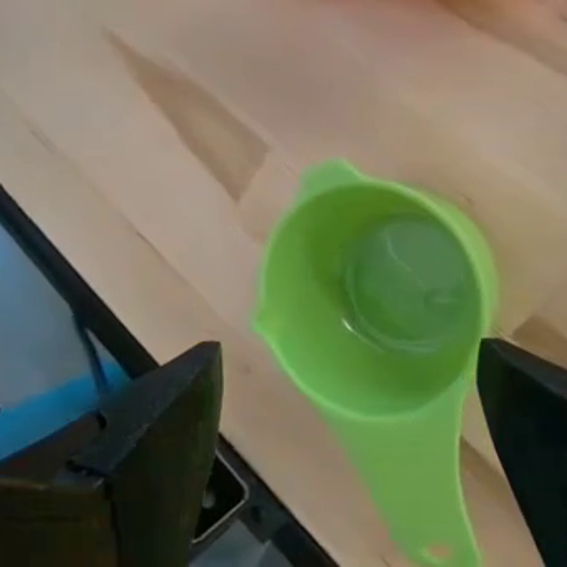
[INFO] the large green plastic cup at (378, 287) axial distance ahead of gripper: 4.2 in.
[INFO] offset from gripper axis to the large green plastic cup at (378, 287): Right by 0.8 in, down by 1.1 in.
